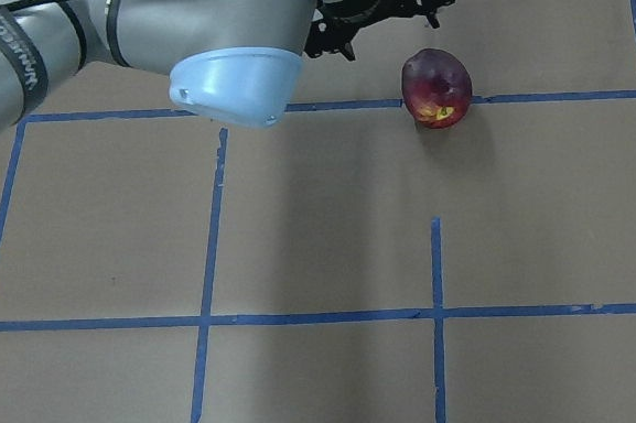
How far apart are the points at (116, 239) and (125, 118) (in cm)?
14.7
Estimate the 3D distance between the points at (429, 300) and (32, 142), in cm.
49.3
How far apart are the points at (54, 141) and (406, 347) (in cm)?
46.9
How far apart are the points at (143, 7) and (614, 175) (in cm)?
54.0
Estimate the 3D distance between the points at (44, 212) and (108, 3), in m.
0.466
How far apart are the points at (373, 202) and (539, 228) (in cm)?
18.1
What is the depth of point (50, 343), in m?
0.796
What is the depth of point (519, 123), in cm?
86.8
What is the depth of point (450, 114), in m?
0.840
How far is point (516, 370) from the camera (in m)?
0.757
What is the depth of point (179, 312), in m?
0.801
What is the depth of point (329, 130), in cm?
87.3
